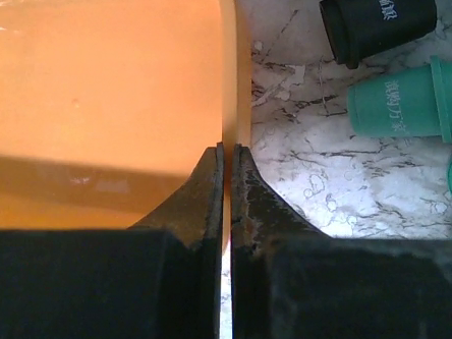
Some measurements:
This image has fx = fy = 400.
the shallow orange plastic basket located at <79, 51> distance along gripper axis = 9.8 centimeters
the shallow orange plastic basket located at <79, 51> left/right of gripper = Left
